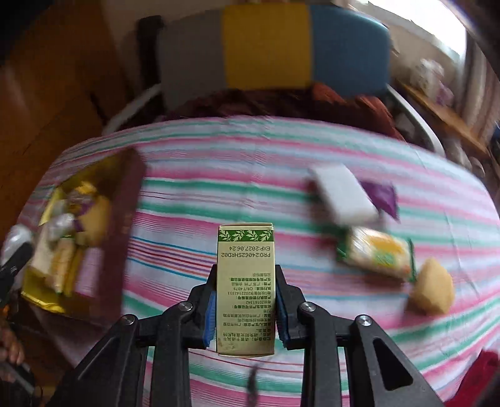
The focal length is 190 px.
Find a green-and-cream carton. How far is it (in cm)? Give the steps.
Location: (246, 281)
Edge pixels: (216, 289), (275, 290)
Size in the image = √((275 - 216)² + (290 - 289)²) = 59 px
Actual size ≈ 3.0 cm
Distance = focal length × actual size / size in the image = 190 × 3.0 / 59 = 9.7 cm
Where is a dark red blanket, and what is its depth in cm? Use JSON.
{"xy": [281, 103], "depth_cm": 59.2}
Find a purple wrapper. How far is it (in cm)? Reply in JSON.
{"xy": [382, 195], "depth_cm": 20.8}
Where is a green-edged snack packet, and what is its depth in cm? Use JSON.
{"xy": [379, 252], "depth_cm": 17.5}
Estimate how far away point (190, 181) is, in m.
0.279
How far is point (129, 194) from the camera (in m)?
0.239
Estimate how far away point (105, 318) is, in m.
0.147
